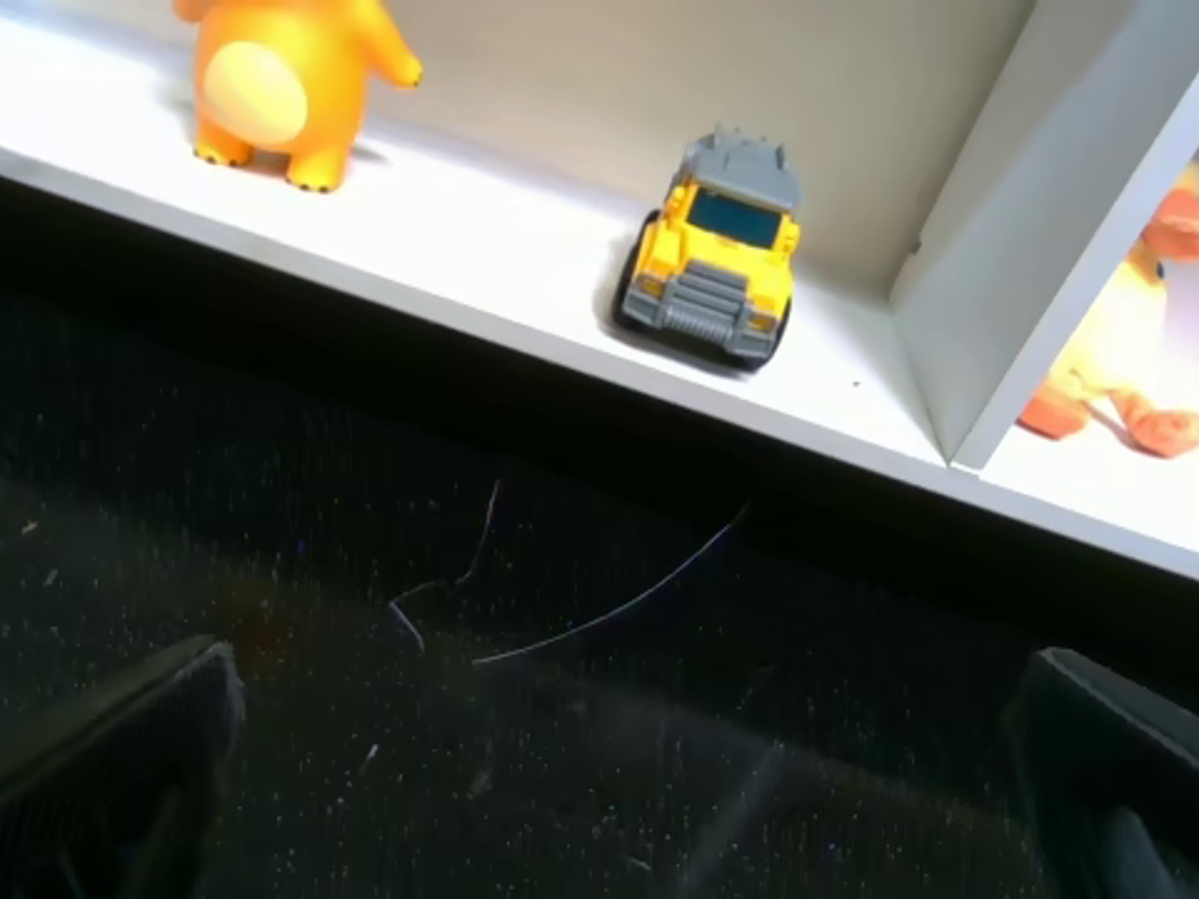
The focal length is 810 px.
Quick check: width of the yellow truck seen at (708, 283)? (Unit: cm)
5.4 cm
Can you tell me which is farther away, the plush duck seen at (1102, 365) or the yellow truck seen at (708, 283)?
The plush duck
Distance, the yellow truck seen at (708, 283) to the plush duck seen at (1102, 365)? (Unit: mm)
199 mm
